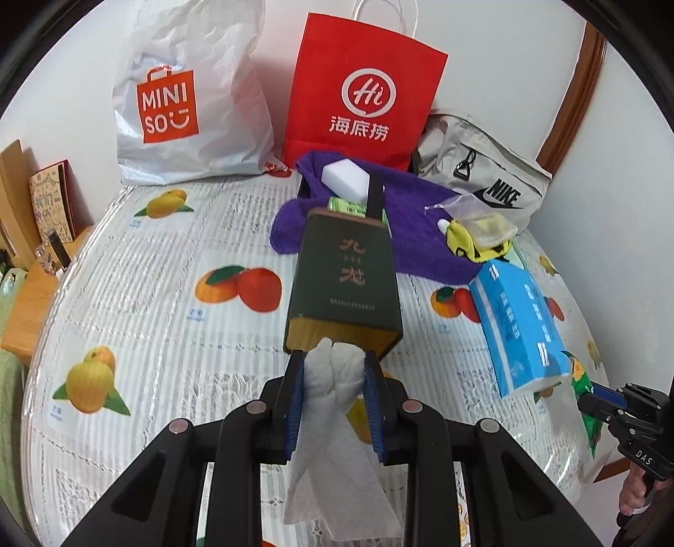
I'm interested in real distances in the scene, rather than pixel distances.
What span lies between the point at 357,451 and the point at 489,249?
0.347 meters

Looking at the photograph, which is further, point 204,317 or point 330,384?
point 204,317

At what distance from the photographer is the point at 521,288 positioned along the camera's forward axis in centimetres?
24.6

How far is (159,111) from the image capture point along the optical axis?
0.202 metres

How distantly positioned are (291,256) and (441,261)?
0.563ft

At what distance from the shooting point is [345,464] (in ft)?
0.292

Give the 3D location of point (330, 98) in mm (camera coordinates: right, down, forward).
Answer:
(-4, -293, 311)

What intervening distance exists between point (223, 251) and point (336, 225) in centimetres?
12.6

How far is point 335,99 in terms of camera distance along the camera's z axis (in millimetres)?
313

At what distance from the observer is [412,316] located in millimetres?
262

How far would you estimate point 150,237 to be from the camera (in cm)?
24.4

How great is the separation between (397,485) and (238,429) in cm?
15.8

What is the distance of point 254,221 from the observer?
29.7 cm

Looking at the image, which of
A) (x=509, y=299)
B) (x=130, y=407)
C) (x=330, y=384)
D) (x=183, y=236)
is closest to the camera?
(x=330, y=384)

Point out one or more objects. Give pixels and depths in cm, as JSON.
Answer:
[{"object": "tin", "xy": [343, 290], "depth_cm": 17.8}]

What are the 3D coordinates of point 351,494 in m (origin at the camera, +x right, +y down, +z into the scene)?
(0.008, 0.082, 0.081)

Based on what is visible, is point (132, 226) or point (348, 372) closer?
point (348, 372)

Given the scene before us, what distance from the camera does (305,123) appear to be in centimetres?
34.4
